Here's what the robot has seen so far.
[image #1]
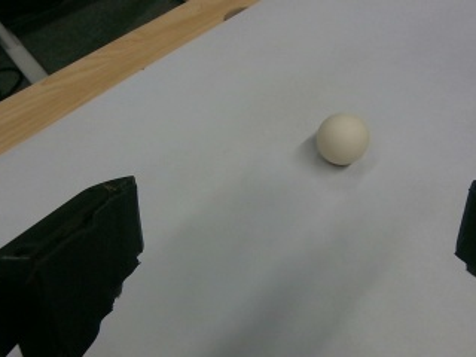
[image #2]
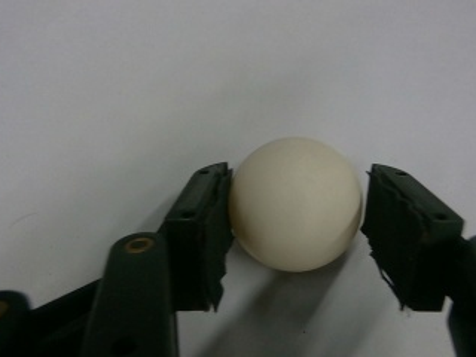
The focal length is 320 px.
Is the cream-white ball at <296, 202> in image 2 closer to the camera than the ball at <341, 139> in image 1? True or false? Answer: true
